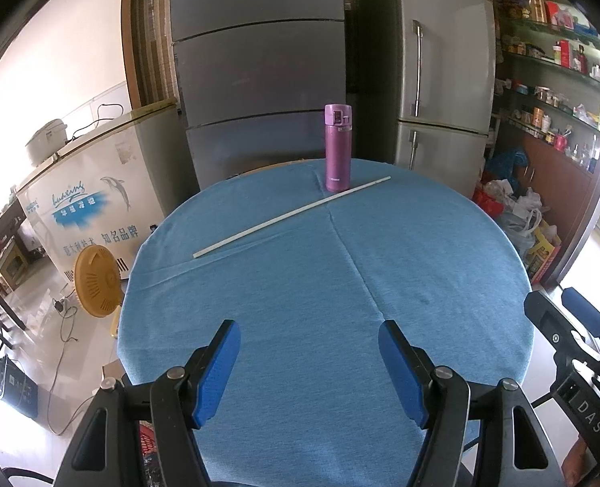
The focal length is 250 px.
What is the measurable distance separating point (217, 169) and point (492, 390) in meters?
0.937

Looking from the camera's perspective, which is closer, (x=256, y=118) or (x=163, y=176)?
(x=256, y=118)

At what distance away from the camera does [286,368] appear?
27.5cm

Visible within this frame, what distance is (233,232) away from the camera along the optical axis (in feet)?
1.656

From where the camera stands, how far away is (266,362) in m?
0.283

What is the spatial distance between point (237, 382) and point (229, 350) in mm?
207

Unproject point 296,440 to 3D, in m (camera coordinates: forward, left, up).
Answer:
(0.202, 0.005, -0.210)

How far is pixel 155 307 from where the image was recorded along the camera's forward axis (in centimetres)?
35.6

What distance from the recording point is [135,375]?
0.858 feet

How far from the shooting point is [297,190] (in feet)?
2.078

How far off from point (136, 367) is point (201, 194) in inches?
20.24

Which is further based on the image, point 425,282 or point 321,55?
point 321,55

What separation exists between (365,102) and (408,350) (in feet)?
4.644

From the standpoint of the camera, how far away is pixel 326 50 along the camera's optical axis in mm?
615

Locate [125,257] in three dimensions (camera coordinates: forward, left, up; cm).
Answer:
(109.0, 94.6, -6.1)

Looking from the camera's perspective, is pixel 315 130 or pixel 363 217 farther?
pixel 315 130

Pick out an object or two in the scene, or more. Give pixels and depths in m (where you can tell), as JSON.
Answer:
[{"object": "upright purple flask", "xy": [337, 147], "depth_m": 0.536}, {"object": "long thin white stick", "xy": [276, 220], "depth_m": 0.522}, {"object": "chest freezer", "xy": [95, 193]}, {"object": "blue cloth", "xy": [348, 290], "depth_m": 0.367}, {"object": "yellow fan", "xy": [97, 282], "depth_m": 0.815}]

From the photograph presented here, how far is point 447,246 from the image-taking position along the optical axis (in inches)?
16.92
